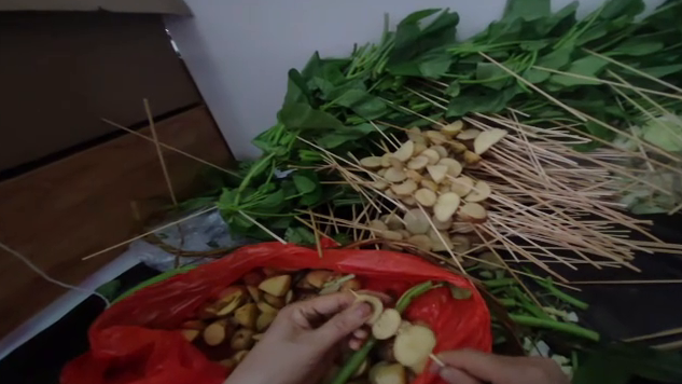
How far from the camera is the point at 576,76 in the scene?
35.4cm

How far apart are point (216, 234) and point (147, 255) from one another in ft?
0.289

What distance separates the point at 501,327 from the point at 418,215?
0.185 metres

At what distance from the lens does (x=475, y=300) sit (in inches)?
11.32

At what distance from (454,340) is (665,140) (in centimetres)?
41.5

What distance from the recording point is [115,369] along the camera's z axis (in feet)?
1.093

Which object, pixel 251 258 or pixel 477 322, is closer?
pixel 477 322

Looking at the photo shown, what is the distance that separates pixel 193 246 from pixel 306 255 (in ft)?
0.687

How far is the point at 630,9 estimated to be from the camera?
349 millimetres

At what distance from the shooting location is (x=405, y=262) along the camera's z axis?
330 millimetres

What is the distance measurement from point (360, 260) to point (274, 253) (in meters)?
0.098

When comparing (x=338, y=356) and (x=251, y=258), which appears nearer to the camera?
(x=338, y=356)

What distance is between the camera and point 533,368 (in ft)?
0.603

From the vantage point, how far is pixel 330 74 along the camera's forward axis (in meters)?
0.485

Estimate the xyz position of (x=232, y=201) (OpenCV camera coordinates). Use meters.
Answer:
(-0.145, 0.018, 0.496)

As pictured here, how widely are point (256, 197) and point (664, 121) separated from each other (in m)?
0.547

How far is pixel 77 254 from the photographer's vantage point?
47.1 centimetres

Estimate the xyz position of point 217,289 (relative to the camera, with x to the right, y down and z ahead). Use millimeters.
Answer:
(-130, 141, 390)

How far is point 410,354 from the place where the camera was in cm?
23.9

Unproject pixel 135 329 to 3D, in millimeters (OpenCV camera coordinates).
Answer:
(-181, 164, 335)
